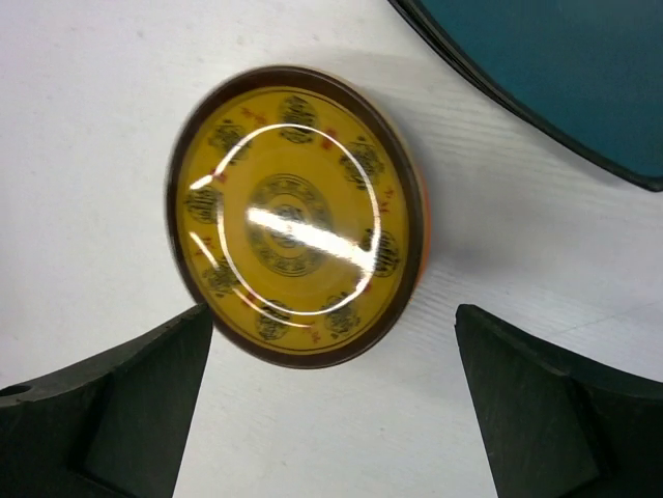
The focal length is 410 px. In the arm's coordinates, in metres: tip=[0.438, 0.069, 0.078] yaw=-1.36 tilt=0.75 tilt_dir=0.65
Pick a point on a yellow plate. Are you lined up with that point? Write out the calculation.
Yellow plate: at (296, 218)
Going straight down, the gripper lands at: (372, 282)
Offset right in the image ≈ -0.043 m
Offset up in the image ≈ 0.030 m
Image right, in the arm's axes = (cos(yaw), sin(yaw)) = (cos(-1.36), sin(-1.36)) = (0.209, -0.978)
Image up, in the arm's axes = (-sin(yaw), cos(yaw)) = (0.978, 0.209)
Move = offset right × image right + offset up × image up = -0.043 × (0.209, -0.978) + 0.030 × (0.978, 0.209) = (0.020, 0.048) m
Target = tip + move = (0.438, 0.069) + (0.020, 0.048) = (0.458, 0.117) m
Distance to move = √(0.020² + 0.048²) = 0.052 m
Lined up (within 0.02 m)? 0.052 ≥ 0.02, so no
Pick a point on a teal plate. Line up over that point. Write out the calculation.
Teal plate: at (559, 73)
Going straight down, the gripper lands at: (372, 282)
Offset right in the image ≈ 0.074 m
Offset up in the image ≈ 0.089 m
Image right, in the arm's axes = (cos(yaw), sin(yaw)) = (cos(-1.36), sin(-1.36)) = (0.209, -0.978)
Image up, in the arm's axes = (-sin(yaw), cos(yaw)) = (0.978, 0.209)
Move = offset right × image right + offset up × image up = 0.074 × (0.209, -0.978) + 0.089 × (0.978, 0.209) = (0.103, -0.054) m
Target = tip + move = (0.438, 0.069) + (0.103, -0.054) = (0.541, 0.015) m
Distance to move = √(0.103² + (-0.054)²) = 0.116 m
Lined up to begin with (within 0.02 m)? 0.116 ≥ 0.02, so no
